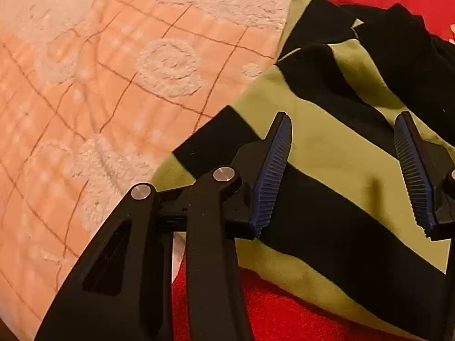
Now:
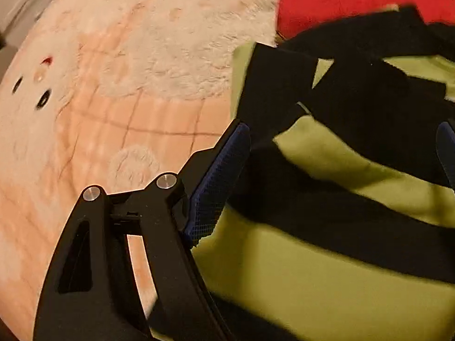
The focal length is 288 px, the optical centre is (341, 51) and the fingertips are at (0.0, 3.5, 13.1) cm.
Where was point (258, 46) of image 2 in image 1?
out of view
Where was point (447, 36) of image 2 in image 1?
[439, 44]
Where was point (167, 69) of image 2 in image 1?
out of view
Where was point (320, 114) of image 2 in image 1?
[359, 43]
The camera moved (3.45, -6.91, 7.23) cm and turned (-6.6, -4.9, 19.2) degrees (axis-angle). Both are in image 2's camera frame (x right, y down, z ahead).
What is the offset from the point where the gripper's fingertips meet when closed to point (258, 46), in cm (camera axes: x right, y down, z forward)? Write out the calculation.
Match in image 1: out of view, so can't triangulate
Depth by eye ≈ 18.3 cm
Right of the camera ≈ -5.5 cm
Down from the camera ≈ -0.3 cm
From the fingertips = (right, down, depth) - fingertips = (-5.5, -0.3, 18.3) - (0.0, 3.5, 13.1) = (-5.5, -3.8, 5.2) cm
Would closing now pinch that exact spot? no
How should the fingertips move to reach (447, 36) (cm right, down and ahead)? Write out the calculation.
Match in image 1: (439, 44)
Lens distortion: small
Corrected for the turn = (439, 44) rotated by (6.6, 4.9, -19.2) degrees = (455, -27)
Parallax in y = -27 - 36 = -63 px
Pixels from centre = -27 - 51 = -78 px
Depth = (focal length * move down - pixels from centre * move ahead) / parallax = (288 * (-6.91) - (-78) * 7.23) / (-63) = (-1990.08 - (-563.94)) / (-63) = -1426.14 / (-63) = 22.6 cm
Right of the camera ≈ 8.8 cm
Down from the camera ≈ -1.3 cm
From the fingertips = (right, down, depth) - fingertips = (8.8, -1.3, 22.6) - (0.0, 3.5, 13.1) = (8.8, -4.8, 9.5) cm
Would closing now pinch that exact spot? no
